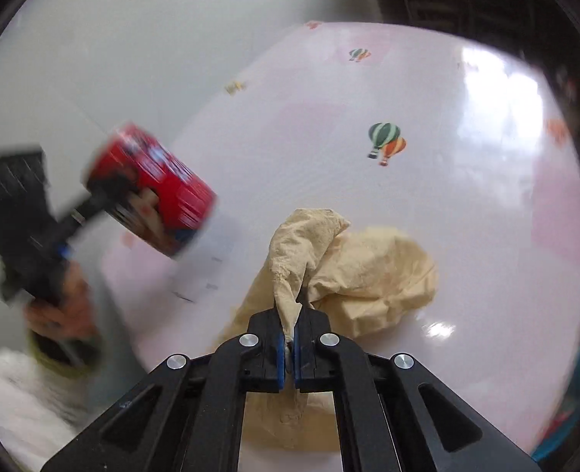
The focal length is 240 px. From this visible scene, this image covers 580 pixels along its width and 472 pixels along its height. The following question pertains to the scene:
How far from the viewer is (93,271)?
290 mm

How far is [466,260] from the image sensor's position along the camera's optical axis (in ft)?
0.388

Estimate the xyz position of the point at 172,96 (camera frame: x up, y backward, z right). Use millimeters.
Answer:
(263, -341, -223)

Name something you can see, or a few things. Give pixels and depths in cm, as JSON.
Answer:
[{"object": "crumpled tan paper napkin", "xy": [362, 276], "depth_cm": 10.7}]

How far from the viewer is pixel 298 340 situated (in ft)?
0.264

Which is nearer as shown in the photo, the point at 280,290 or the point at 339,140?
the point at 280,290

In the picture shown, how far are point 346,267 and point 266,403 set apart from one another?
0.258ft

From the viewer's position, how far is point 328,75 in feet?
0.860

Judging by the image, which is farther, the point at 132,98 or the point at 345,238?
the point at 132,98

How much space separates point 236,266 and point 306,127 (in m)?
0.156

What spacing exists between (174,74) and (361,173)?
40.0 cm

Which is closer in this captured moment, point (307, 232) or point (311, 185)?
point (307, 232)

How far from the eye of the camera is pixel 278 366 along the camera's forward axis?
0.069 m

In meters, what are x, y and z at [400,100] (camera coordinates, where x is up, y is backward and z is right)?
(0.143, -0.196, 0.117)

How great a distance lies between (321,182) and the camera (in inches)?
7.38

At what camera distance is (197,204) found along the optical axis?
0.545 ft

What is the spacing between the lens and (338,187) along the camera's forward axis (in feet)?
0.587

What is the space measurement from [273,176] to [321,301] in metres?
0.135
